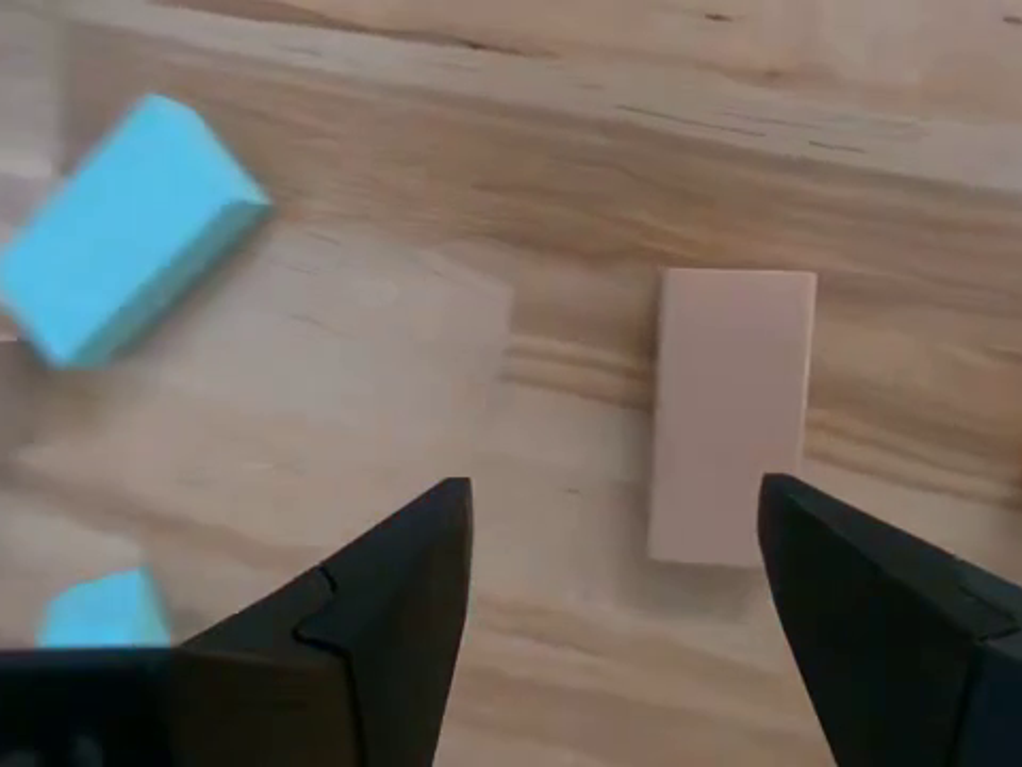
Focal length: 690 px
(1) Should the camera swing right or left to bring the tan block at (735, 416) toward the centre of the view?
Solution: right
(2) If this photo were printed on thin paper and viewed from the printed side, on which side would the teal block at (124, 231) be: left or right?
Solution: left
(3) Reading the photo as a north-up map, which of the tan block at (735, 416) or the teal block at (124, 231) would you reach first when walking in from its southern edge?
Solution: the tan block
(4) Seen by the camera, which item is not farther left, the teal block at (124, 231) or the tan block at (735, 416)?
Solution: the tan block
